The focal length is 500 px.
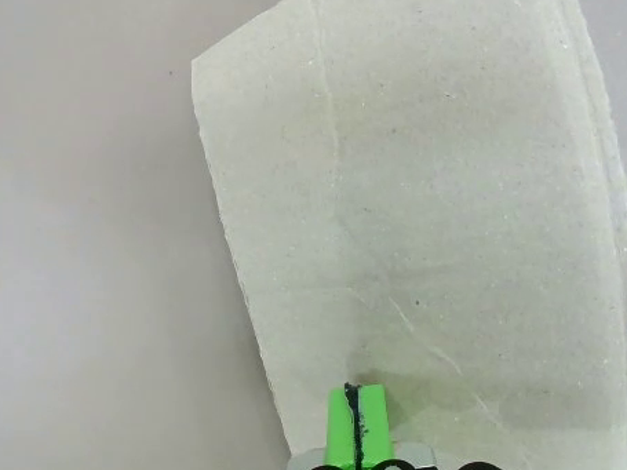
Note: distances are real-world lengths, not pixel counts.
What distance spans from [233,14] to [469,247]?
0.472 feet

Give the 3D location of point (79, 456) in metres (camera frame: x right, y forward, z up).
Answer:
(-0.137, 0.247, -0.126)

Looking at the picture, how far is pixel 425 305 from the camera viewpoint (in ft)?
0.479

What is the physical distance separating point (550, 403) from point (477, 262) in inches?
1.92

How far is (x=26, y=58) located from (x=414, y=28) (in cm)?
19.9

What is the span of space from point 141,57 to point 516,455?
22.1 centimetres

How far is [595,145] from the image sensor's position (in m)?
0.112

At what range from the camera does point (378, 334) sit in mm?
157

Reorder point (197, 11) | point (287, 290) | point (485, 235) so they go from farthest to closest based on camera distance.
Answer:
1. point (197, 11)
2. point (287, 290)
3. point (485, 235)

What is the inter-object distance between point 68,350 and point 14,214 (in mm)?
78

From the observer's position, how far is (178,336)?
0.227 m

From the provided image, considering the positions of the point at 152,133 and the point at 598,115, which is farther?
the point at 152,133

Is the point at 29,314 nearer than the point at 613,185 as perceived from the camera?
No

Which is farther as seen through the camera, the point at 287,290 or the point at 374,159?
the point at 287,290

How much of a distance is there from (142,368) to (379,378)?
13.0 cm

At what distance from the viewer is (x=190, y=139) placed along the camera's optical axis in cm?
21.3

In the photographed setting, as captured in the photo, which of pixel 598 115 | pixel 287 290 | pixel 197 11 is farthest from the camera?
pixel 197 11

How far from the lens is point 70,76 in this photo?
0.708 feet

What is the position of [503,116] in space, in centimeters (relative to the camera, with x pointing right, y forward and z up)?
(4.9, 12.1, 3.1)

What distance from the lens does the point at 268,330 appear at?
0.181 meters

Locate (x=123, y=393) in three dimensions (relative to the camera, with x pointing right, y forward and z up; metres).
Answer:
(-0.099, 0.236, -0.080)

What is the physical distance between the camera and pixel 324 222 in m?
0.158

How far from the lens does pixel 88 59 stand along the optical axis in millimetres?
214
